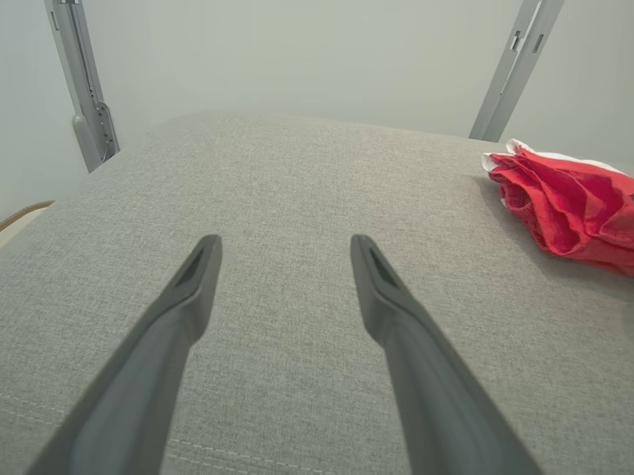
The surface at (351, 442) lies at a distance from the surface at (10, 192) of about 71 centimetres.
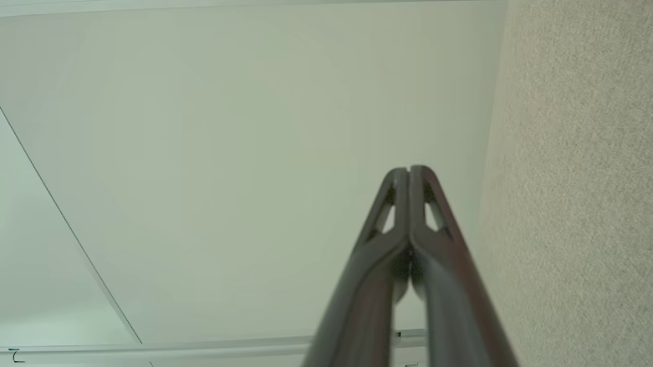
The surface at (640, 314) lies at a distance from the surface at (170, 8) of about 76 centimetres.
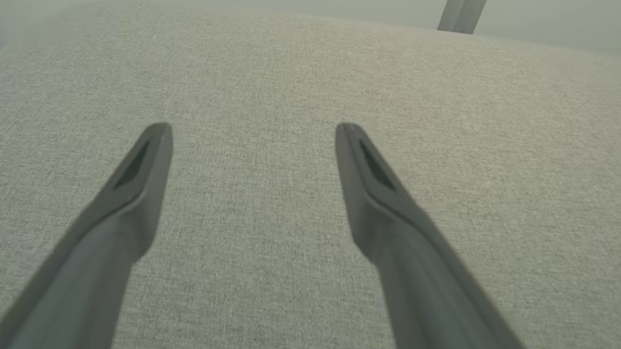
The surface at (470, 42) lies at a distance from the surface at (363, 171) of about 46 centimetres.
